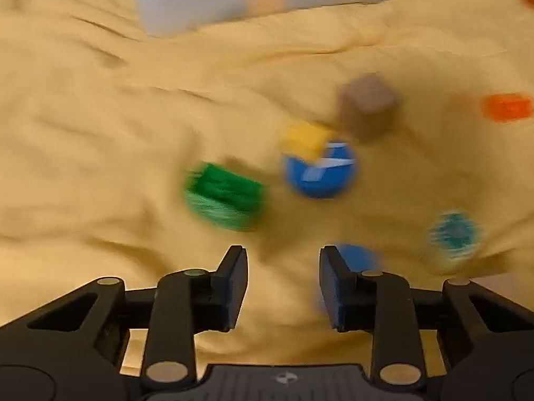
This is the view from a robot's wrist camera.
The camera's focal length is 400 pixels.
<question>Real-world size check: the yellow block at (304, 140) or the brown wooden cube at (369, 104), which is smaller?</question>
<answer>The yellow block</answer>
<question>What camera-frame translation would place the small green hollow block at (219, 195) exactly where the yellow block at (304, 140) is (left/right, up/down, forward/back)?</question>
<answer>Right 43mm, then up 28mm, then forward 13mm</answer>
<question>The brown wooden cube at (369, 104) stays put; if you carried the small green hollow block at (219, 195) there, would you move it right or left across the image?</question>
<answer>Right</answer>
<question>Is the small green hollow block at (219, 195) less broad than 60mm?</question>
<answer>Yes</answer>
